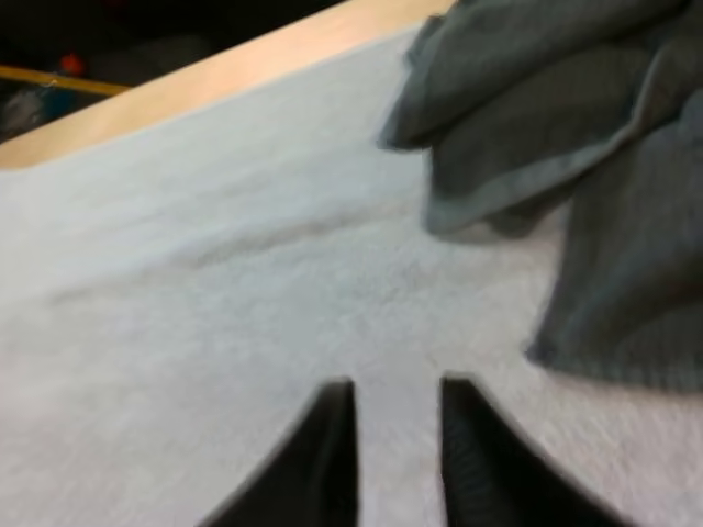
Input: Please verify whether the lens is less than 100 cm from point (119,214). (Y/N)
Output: Y.
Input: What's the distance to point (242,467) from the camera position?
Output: 40.8 cm.
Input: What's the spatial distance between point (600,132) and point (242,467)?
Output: 27.8 cm.
